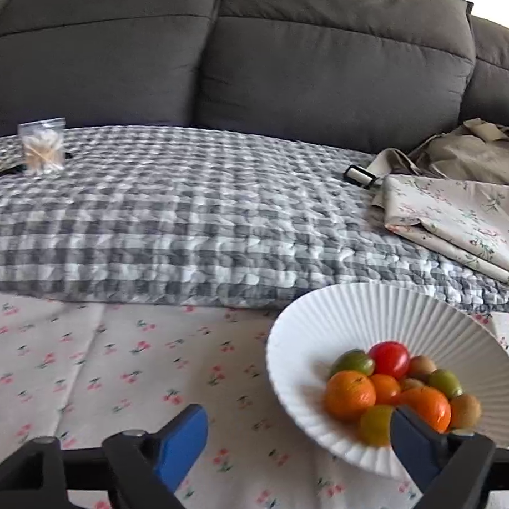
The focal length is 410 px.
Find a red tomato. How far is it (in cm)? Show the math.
Location: (392, 357)
Opposite edges: (369, 353), (408, 363)
Apparent span = √((408 − 369)² + (363 − 353)²) = 40 px
Real span ≈ 3.4 cm
Depth = focal length × real span ÷ apparent span = 410 × 3.4 ÷ 40 = 34.9 cm
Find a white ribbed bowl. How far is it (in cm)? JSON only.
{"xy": [331, 321], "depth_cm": 37.0}
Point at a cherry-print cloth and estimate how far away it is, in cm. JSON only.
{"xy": [10, 369], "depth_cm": 29.6}
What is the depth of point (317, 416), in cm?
28.0
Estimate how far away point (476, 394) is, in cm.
32.5
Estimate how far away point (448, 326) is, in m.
0.379
